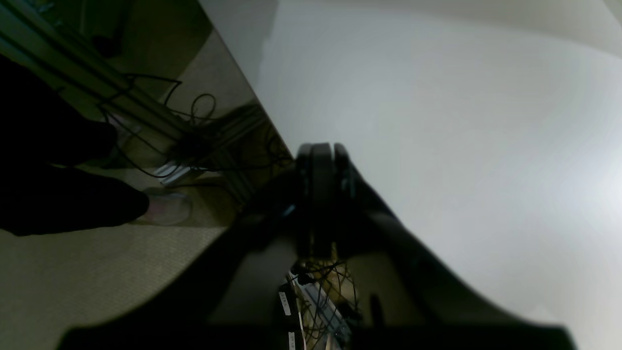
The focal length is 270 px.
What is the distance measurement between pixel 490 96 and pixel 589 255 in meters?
0.187

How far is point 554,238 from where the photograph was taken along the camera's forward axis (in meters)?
0.255

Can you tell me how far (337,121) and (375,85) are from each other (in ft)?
0.170

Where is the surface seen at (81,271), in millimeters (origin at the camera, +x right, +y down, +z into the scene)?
(-740, 312, 887)

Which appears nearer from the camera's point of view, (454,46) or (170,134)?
(454,46)

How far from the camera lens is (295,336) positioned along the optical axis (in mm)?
891

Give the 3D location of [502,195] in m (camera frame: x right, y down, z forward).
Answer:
(0.185, 0.019, 0.256)

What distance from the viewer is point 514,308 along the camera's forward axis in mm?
245

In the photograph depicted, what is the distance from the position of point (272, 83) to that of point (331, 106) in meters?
0.057

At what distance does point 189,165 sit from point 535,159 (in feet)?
3.017

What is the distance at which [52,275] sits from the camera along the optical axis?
87.9cm

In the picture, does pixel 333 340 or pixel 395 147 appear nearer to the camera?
pixel 395 147

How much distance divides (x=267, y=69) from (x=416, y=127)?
0.149 metres

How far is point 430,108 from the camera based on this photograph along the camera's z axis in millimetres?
259

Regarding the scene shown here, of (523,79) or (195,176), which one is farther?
(195,176)

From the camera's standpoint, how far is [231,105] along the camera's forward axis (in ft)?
3.271

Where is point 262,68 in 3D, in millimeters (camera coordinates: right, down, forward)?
(-44, -96, 249)

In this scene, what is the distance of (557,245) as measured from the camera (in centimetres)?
25.5

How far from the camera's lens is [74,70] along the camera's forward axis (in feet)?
1.204

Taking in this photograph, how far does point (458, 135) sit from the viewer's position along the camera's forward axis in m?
0.258

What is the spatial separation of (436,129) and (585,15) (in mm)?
219
